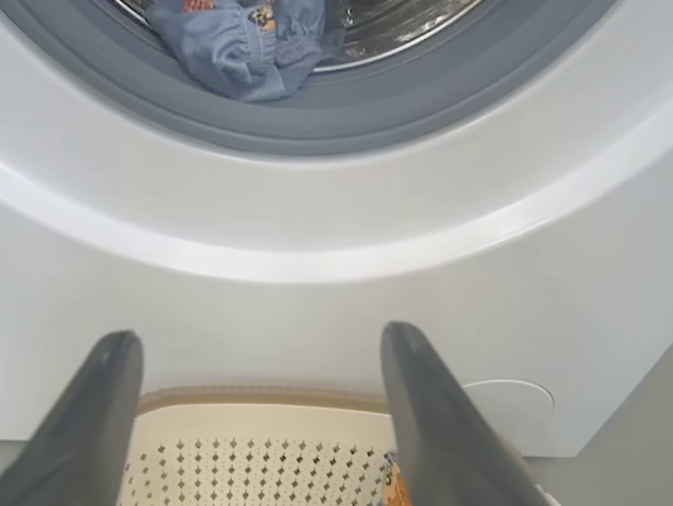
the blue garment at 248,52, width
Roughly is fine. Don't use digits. two inches
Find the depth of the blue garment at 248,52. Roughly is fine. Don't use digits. thirteen inches
